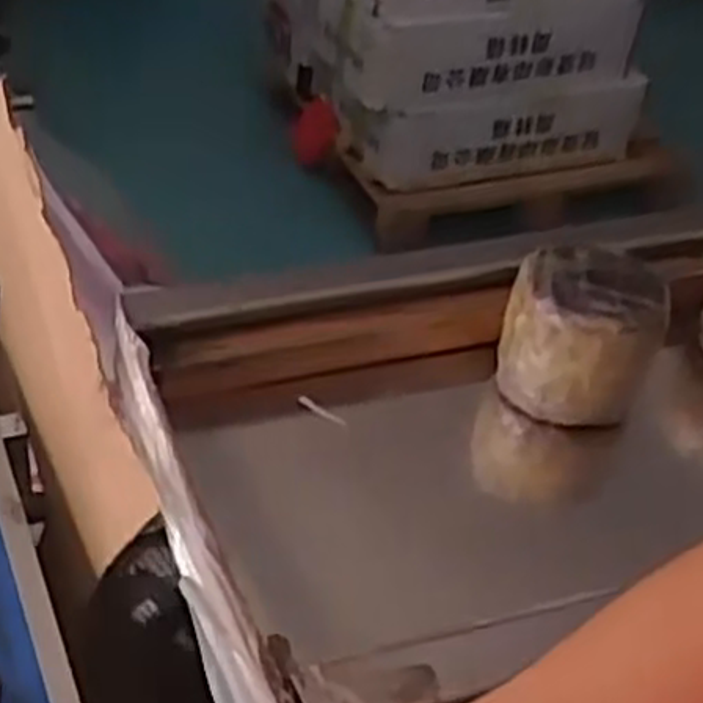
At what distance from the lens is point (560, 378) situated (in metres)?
0.665

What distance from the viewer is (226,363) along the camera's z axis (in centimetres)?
65.5

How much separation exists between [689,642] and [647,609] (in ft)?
0.063

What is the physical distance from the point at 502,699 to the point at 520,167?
2.503 metres

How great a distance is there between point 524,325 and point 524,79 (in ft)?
7.159

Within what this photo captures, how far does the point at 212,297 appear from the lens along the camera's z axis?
65.0 centimetres

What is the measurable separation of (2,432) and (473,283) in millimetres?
316

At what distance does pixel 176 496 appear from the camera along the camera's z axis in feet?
1.787

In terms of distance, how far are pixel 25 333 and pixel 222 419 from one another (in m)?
0.146

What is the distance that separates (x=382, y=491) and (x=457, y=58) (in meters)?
1.411

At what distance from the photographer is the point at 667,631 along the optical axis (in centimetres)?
43.2

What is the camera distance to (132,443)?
23.07 inches

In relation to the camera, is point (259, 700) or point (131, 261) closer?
point (259, 700)

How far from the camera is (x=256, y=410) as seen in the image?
0.695 meters

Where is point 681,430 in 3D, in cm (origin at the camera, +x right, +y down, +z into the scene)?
(22.0, 5.5, 78.5)

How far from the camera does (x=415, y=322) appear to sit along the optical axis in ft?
2.331

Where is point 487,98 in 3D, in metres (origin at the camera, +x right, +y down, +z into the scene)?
(0.305, -0.584, 2.689)

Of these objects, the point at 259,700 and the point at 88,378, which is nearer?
the point at 259,700

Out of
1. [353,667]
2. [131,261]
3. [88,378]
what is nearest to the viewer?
[353,667]

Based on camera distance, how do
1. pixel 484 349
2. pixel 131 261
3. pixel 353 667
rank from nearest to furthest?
pixel 353 667, pixel 484 349, pixel 131 261

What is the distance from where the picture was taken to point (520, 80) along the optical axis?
2735 mm

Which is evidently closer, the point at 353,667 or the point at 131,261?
the point at 353,667

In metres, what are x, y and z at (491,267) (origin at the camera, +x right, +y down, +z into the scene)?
(0.087, -0.052, 0.731)
